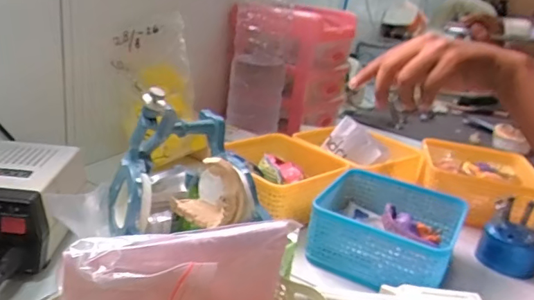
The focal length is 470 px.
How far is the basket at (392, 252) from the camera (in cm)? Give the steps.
Edge pixels: (311, 212), (452, 254)
True size ≈ 15.5 cm
Size in the image = √((452 - 311)² + (254 - 212)²) = 147 px
Distance from the camera = focal length × true size / size in the image = 470 × 15.5 / 147 = 49.6 cm
